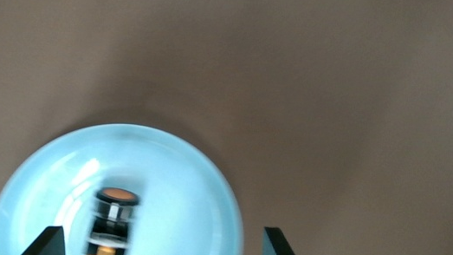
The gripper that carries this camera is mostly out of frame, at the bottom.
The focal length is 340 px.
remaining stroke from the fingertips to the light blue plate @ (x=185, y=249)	10.2 cm
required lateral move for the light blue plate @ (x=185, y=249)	right
